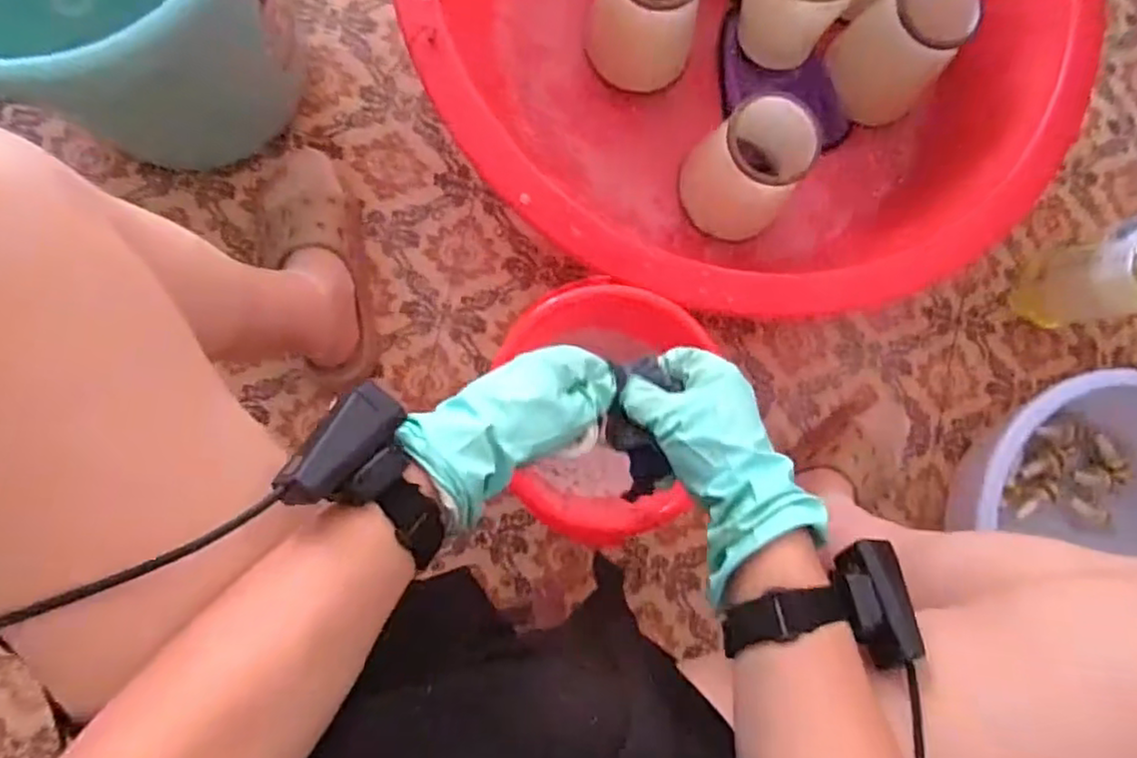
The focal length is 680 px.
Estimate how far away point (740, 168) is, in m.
0.676
